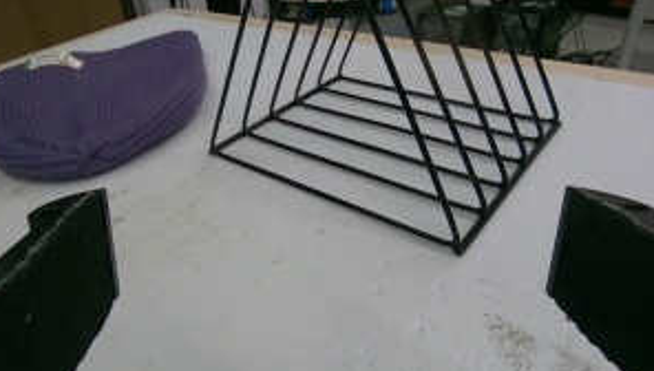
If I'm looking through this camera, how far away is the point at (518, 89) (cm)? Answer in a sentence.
The distance between the lens and the point at (518, 89) is 41 centimeters.

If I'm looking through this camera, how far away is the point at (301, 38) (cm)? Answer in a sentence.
The distance between the lens and the point at (301, 38) is 56 centimeters.

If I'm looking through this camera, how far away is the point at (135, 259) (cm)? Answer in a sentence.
The distance between the lens and the point at (135, 259) is 26 centimeters.

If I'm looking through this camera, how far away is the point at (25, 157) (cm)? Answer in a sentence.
The distance between the lens and the point at (25, 157) is 32 centimeters.

